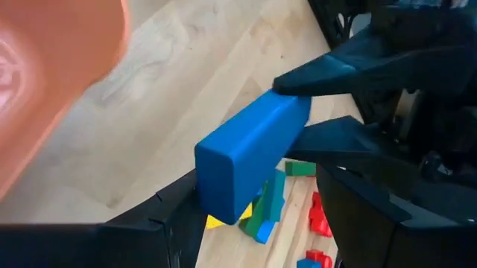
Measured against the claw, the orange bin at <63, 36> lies left.
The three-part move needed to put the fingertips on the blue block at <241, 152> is 10 mm left, 25 mm up and 27 mm back.
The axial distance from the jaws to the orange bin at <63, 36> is 61 mm.
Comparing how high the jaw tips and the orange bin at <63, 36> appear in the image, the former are lower.
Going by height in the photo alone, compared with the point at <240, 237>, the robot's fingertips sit higher.
